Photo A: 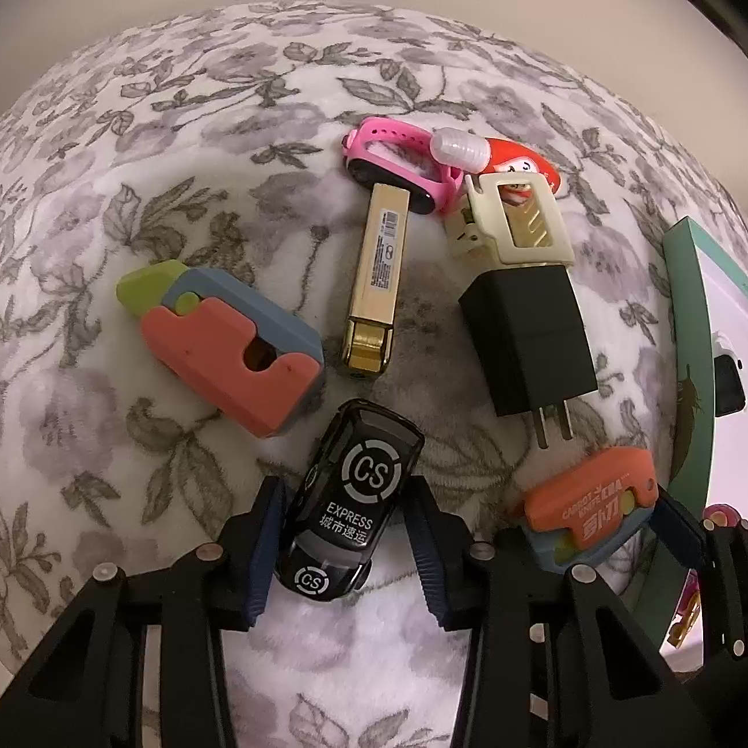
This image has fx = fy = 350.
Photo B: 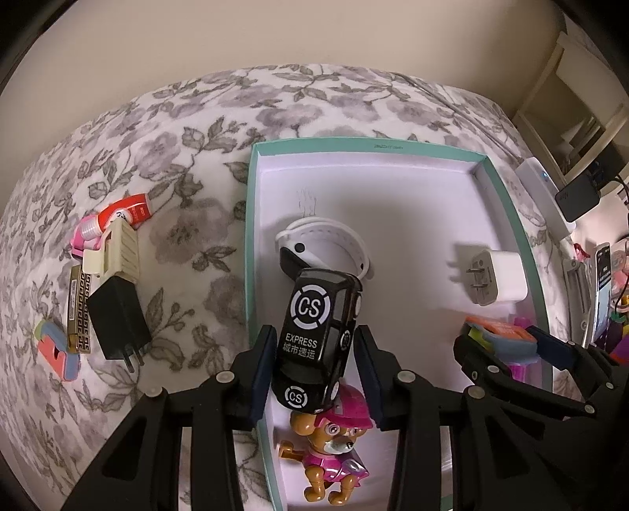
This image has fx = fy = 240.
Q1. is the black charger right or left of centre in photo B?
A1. left

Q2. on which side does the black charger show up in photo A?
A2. right

